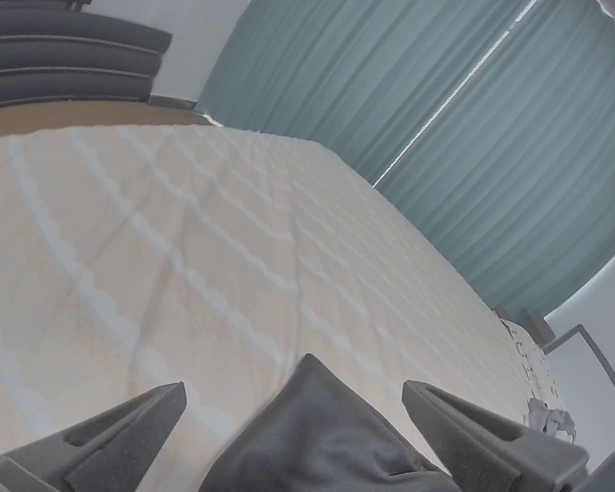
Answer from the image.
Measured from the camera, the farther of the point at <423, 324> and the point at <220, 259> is the point at <423, 324>.
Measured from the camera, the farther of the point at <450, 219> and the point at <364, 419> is the point at <450, 219>.
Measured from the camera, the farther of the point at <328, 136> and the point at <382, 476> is the point at <328, 136>.
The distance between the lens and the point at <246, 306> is 202 mm.
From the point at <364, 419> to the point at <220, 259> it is 200 mm.
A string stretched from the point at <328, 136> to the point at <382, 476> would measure 1744 mm.
